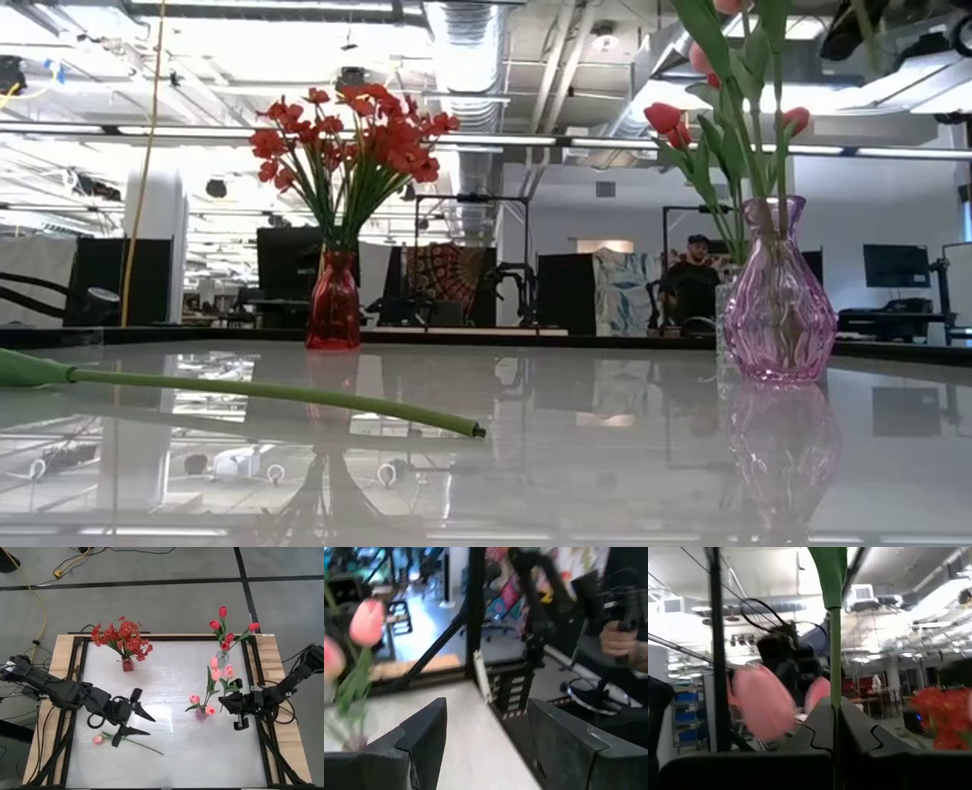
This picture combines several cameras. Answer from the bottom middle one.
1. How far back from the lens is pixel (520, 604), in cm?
283.2cm
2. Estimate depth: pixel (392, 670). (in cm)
68.0cm
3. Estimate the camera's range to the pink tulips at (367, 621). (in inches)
8.9in
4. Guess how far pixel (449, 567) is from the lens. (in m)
3.767m
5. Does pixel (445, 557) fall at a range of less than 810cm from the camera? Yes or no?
yes
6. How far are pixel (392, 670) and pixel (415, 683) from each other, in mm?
107mm
